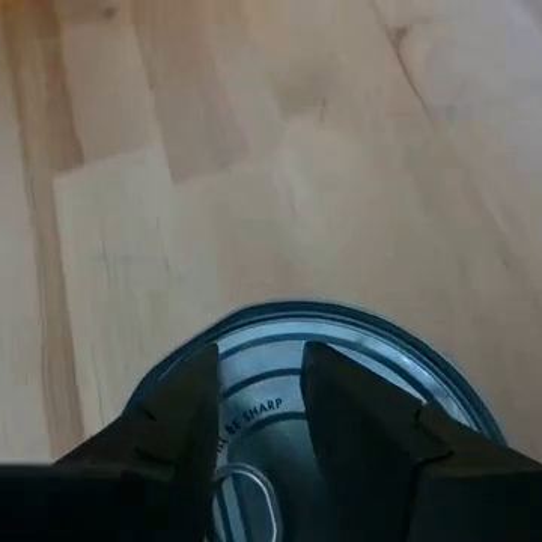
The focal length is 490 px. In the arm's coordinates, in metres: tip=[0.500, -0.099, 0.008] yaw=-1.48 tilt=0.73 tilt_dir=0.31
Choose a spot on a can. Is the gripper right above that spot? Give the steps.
Can: at (265, 440)
Spot straight below the gripper: (271, 368)
Error right in the picture: about -0.002 m
Error up in the picture: about -0.017 m
Picture right, in the arm's axes = (cos(yaw), sin(yaw)) = (cos(-1.48), sin(-1.48)) = (0.091, -0.996)
Picture up, in the arm's axes = (-sin(yaw), cos(yaw)) = (0.996, 0.091)
Move = error right * picture right + error up * picture up = -0.002 * (0.091, -0.996) + (-0.017) * (0.996, 0.091) = (-0.017, 0.000) m
Goal = tip + move = (0.500, -0.099) + (-0.017, 0.000) = (0.483, -0.099) m
Distance to move = sqrt((-0.017)^2 + 0.000^2) = 0.017 m
Lined up (within 0.02 m)? 0.017 < 0.02, so yes
